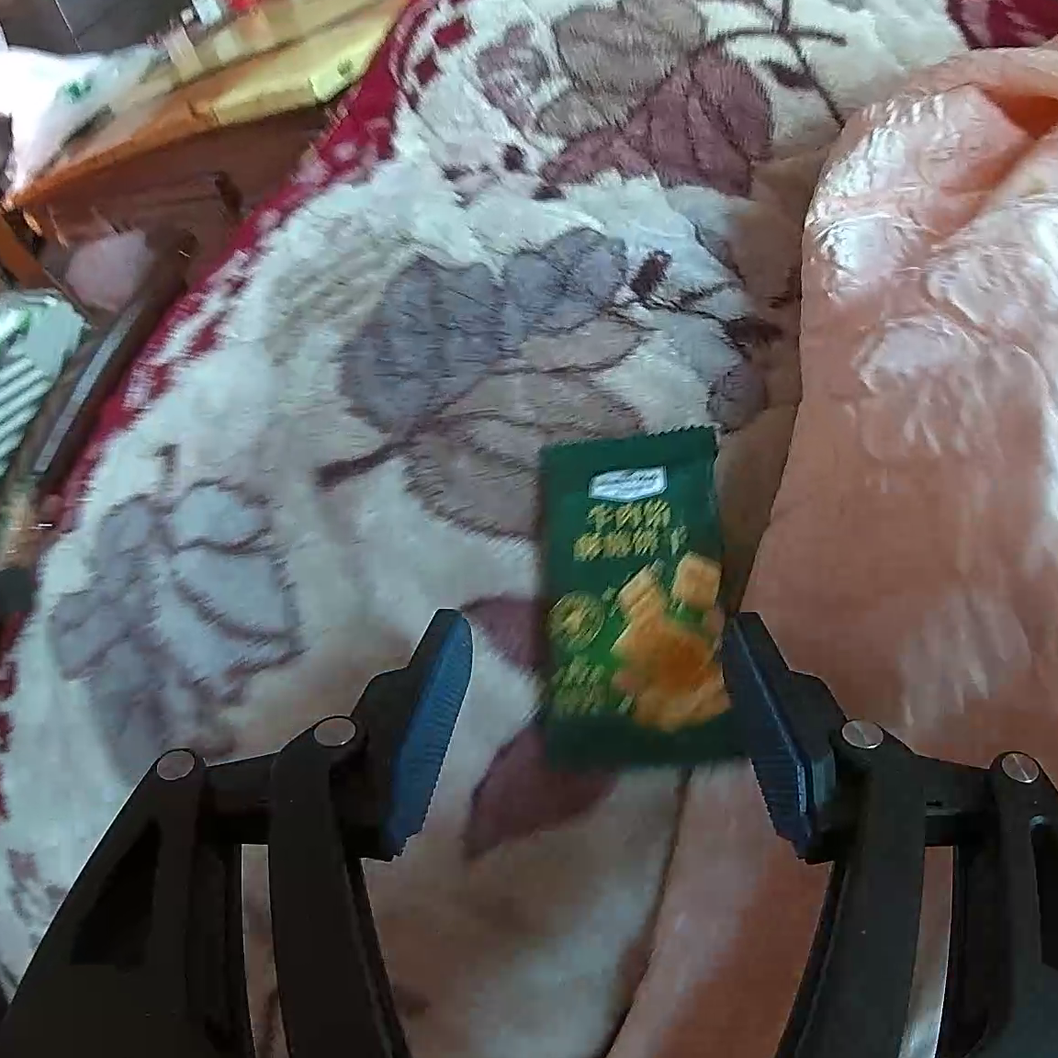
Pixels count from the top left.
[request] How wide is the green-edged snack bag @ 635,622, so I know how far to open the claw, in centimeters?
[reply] Maybe 4.5 cm.
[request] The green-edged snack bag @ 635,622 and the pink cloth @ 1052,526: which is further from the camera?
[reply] It's the green-edged snack bag.
